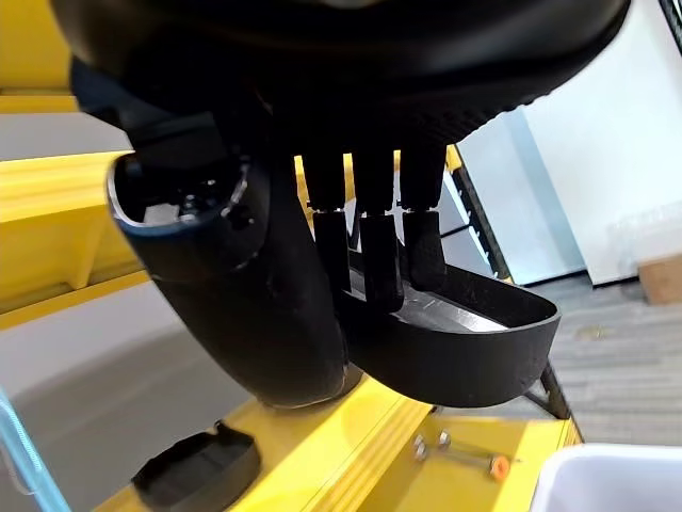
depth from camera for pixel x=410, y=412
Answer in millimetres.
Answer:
507
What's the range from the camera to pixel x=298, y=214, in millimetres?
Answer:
71
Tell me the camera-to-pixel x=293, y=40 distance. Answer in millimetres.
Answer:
46
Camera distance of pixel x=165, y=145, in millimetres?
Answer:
56
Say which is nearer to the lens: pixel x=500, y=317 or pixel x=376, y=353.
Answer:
pixel x=376, y=353
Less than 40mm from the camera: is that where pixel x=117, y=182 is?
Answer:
No.
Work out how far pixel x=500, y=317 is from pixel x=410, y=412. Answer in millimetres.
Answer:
403
